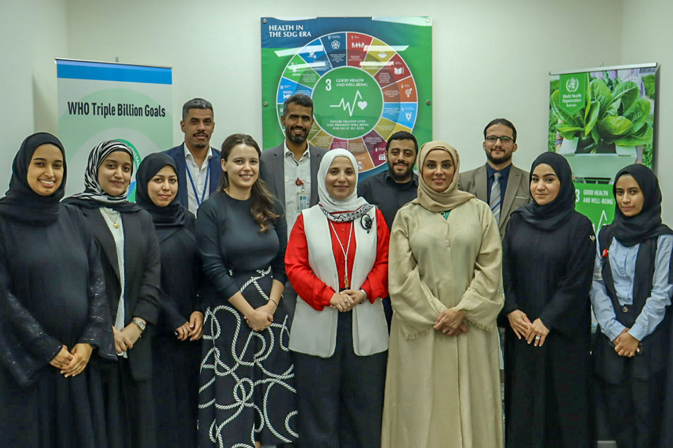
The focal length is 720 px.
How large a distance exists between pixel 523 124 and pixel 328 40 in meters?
1.67

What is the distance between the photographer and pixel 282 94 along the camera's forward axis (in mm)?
5589

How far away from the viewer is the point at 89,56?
5615 millimetres

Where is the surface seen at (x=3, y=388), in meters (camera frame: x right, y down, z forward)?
(-1.23, 0.61, 2.69)

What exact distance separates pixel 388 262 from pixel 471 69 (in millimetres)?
2754

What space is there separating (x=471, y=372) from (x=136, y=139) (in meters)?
2.92

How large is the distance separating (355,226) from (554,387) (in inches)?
47.9

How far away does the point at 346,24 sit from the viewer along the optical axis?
5.56 meters

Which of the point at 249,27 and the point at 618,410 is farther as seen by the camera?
the point at 249,27

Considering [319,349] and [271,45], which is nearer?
[319,349]

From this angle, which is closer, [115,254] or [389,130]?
[115,254]

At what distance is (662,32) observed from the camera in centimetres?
481

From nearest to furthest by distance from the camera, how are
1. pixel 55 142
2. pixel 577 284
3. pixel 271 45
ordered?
pixel 55 142, pixel 577 284, pixel 271 45

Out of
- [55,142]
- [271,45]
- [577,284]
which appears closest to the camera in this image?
[55,142]

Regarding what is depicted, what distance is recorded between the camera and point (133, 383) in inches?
125

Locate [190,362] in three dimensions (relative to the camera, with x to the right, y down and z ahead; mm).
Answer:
(-718, 681, 3536)

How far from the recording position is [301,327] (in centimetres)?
341

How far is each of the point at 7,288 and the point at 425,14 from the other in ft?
13.1

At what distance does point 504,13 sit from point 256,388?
144 inches

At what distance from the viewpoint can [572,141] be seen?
5.23m

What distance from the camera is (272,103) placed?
18.4 ft

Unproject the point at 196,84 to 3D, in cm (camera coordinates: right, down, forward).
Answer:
(-108, -108, 564)

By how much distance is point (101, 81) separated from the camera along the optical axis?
4943 mm
